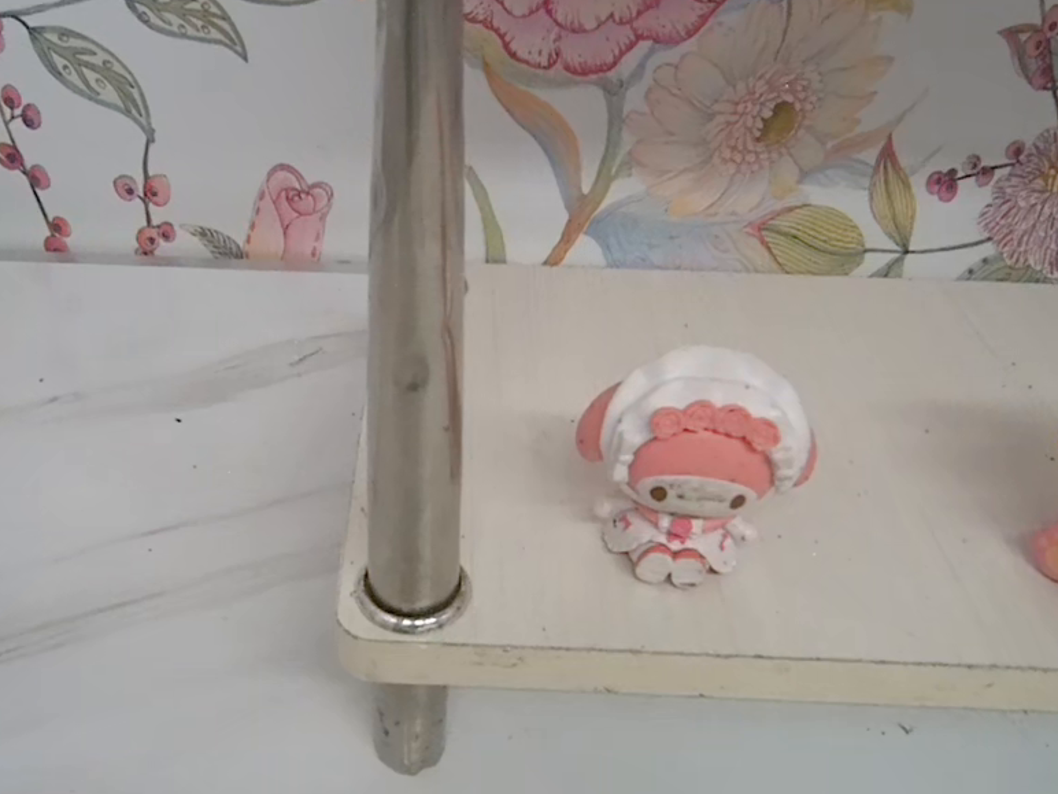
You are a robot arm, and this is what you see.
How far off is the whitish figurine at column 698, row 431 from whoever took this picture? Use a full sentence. The scene depth at the whitish figurine at column 698, row 431 is 22.3 cm.
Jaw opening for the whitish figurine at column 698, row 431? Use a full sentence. For the whitish figurine at column 698, row 431, the width is 6.5 cm.
